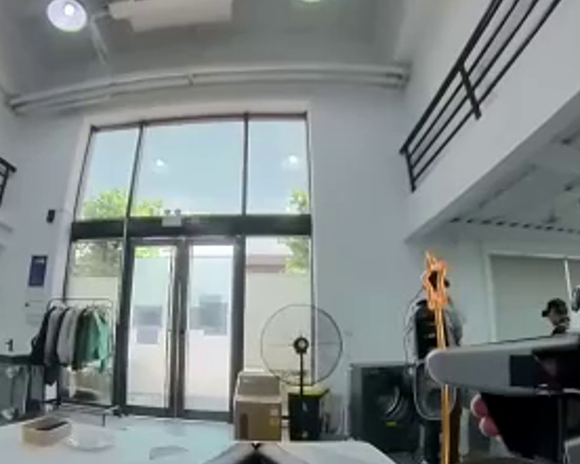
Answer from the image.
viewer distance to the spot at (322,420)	331.4 centimetres
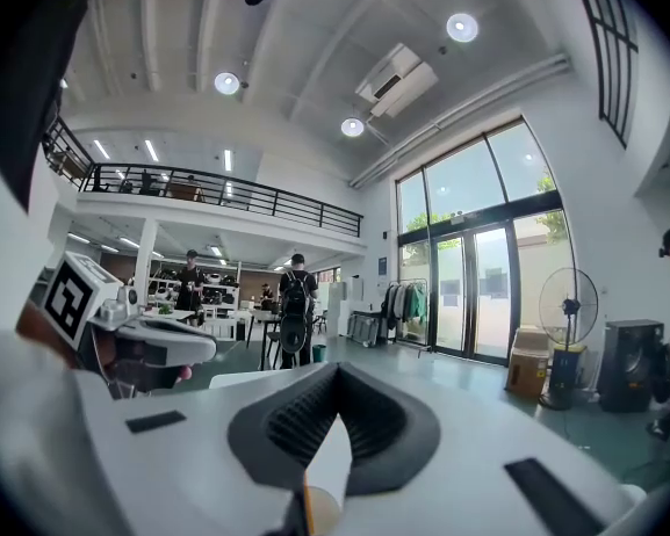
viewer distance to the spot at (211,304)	354.9 centimetres
